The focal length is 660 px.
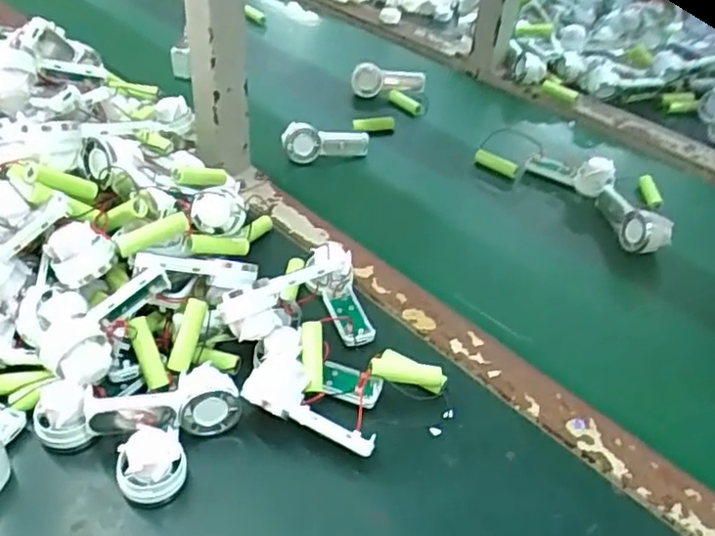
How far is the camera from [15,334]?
1.520 ft

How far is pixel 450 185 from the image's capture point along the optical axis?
718 millimetres

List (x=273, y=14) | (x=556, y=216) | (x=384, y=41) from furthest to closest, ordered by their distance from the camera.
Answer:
(x=273, y=14), (x=384, y=41), (x=556, y=216)

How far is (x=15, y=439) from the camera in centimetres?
43.5

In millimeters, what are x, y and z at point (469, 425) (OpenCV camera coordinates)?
(79, 110, 464)

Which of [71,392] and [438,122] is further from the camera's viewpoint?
[438,122]

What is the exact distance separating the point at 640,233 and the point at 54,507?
52.6 cm

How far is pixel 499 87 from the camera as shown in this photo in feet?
2.869

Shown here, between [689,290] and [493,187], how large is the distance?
0.719ft

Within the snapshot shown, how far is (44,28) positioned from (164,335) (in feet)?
0.925

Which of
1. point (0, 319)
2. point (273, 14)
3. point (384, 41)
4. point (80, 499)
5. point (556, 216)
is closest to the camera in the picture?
point (80, 499)

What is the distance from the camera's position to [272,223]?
62.8 cm

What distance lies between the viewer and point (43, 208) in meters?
0.464

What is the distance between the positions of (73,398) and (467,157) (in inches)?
19.13

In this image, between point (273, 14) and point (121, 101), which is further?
point (273, 14)

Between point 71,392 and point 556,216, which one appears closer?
point 71,392

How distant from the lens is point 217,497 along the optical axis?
1.372ft

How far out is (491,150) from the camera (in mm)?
749

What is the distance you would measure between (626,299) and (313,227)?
309 mm

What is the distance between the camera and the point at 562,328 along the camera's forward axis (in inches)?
26.32

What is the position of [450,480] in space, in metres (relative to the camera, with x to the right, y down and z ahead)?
(0.061, 0.139, 0.433)

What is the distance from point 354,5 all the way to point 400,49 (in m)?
0.164

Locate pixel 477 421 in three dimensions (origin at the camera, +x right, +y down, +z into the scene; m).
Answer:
(0.085, 0.108, 0.468)
